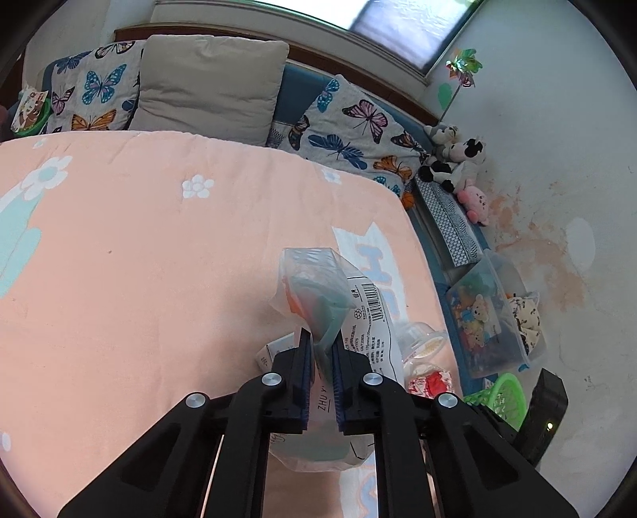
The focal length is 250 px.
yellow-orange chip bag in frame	no
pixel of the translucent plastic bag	(319,287)
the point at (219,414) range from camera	6.7 centimetres
